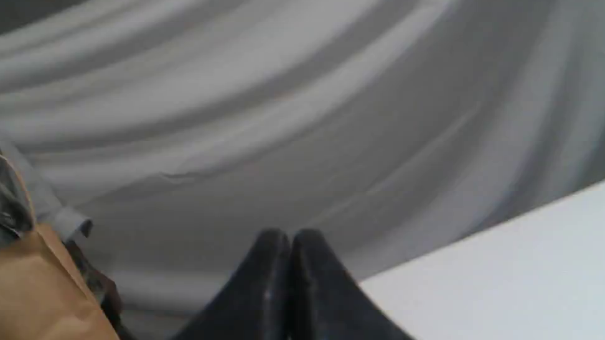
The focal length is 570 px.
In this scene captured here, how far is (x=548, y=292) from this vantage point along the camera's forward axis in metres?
0.617

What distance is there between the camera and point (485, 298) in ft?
2.182

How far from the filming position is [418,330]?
667 millimetres

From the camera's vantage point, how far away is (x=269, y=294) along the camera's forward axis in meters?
0.089

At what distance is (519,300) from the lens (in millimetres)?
631

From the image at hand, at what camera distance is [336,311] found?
0.083m

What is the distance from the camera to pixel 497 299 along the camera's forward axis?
65.1cm

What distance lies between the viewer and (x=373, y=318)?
0.082 m

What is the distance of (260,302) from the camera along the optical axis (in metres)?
0.086
